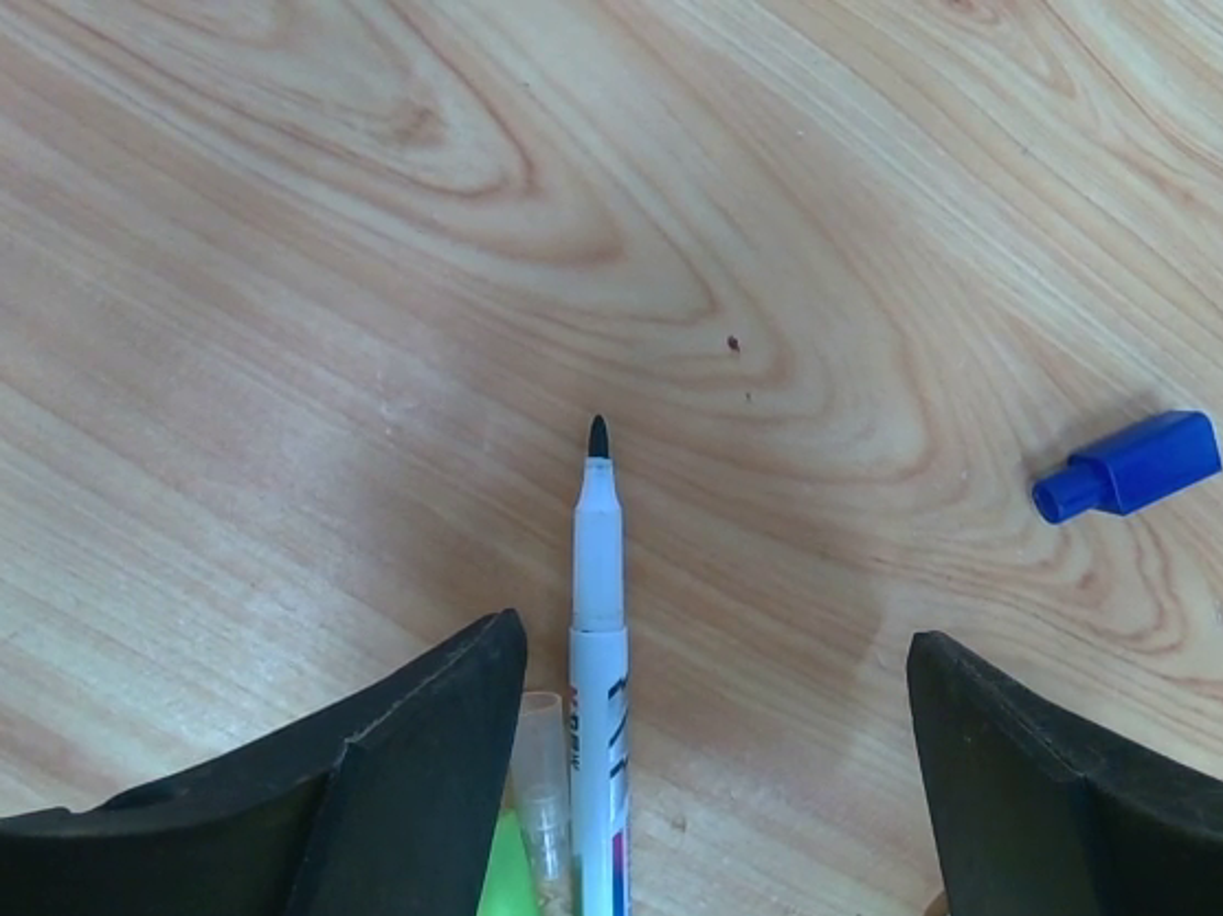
The picture puts the blue cap @ x=1153, y=460 at a depth of 157 mm.
The real-world length of the blue cap @ x=1153, y=460 comes to approximately 35 mm.
The true width of the blue cap @ x=1153, y=460 is 14 mm.
